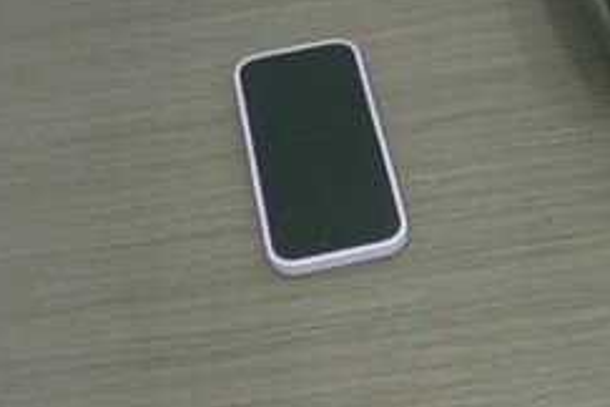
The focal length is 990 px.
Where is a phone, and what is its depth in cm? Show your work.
Position in the image: (330, 199)
Edges: (251, 170), (384, 142)
Size in pixels = √((384 - 251)² + (170 - 142)²) = 136 px
Real size ≈ 7.5 cm
Depth = focal length · real size / size in pixels = 990 · 7.5 / 136 = 54.6 cm
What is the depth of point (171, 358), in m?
0.501
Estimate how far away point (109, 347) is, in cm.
50.6
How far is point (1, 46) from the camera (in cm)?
61.9
